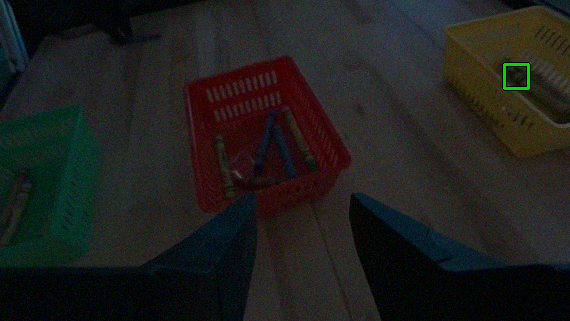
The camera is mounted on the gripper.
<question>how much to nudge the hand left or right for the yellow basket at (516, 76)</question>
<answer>Right: 236 millimetres</answer>
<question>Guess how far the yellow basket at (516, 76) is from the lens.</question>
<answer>304 millimetres</answer>
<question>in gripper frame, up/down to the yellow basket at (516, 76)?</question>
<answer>Up: 32 millimetres</answer>
